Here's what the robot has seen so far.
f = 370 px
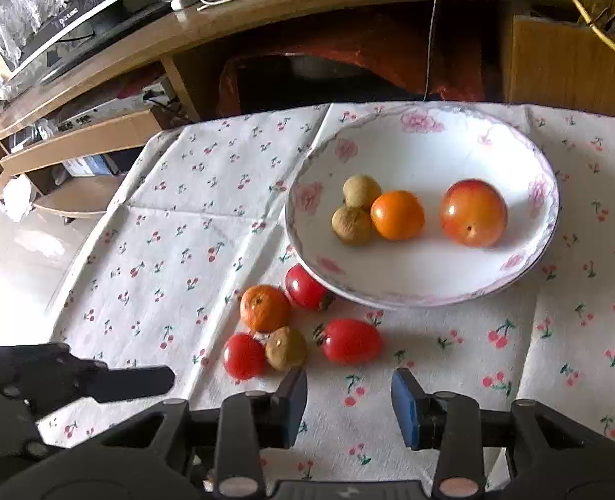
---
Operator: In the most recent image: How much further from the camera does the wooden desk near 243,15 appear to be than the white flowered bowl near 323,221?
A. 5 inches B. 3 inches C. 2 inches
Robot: B
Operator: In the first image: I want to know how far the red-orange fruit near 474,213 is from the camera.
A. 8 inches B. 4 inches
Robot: A
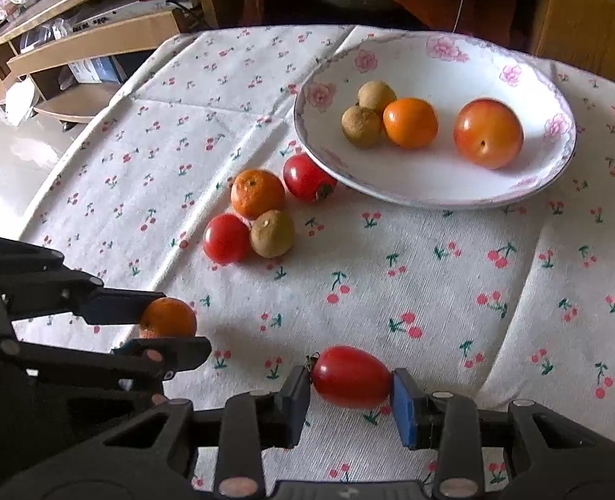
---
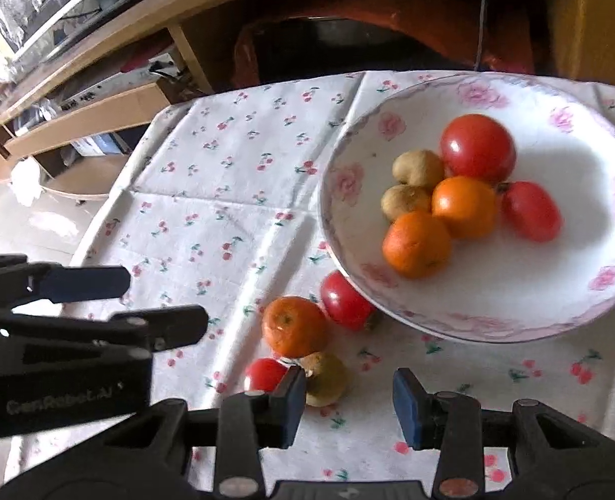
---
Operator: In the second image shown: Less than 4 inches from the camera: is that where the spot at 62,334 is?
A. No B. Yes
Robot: A
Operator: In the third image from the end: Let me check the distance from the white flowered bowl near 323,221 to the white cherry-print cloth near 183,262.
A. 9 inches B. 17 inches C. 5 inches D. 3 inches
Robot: C
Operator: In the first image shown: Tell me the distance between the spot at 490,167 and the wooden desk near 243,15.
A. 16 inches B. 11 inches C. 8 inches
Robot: B
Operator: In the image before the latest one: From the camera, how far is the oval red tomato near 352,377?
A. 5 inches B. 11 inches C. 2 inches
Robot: A
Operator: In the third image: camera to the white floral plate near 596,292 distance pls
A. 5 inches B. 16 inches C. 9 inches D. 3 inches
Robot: A
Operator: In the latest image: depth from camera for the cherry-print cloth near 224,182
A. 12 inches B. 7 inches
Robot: A
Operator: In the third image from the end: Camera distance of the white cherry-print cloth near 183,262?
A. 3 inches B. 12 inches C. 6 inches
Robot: B
